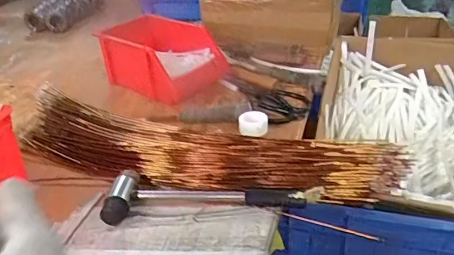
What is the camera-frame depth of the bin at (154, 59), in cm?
84.8
